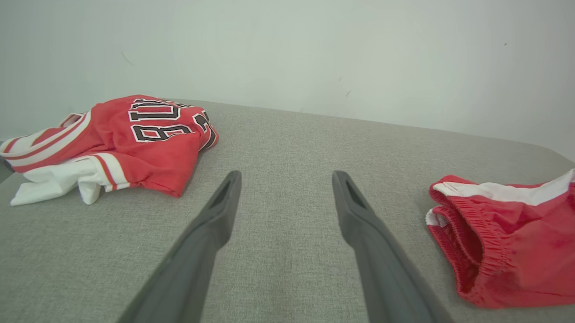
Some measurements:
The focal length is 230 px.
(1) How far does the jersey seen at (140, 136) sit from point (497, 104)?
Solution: 88.1 centimetres
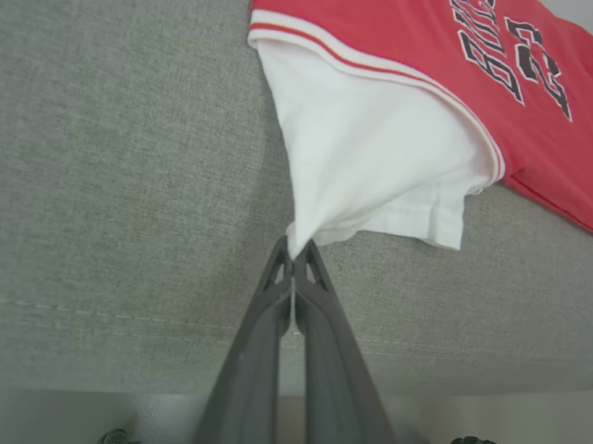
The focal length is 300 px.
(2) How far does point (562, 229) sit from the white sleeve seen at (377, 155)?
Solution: 16.6 centimetres
